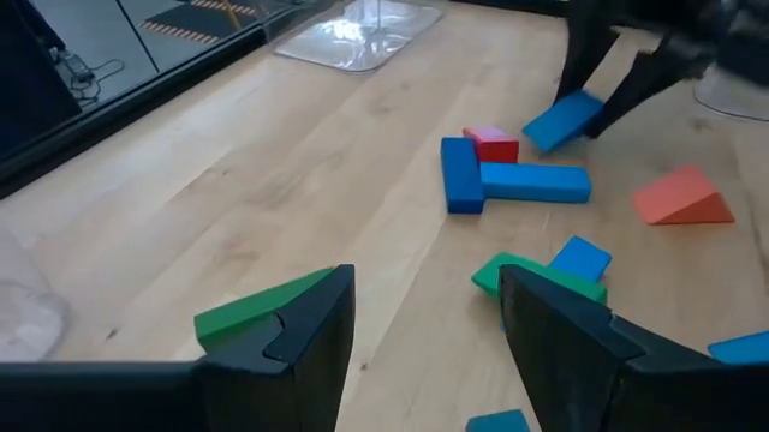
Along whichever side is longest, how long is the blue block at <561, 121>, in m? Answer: 0.059 m.
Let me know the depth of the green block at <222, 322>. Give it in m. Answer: 0.188 m.
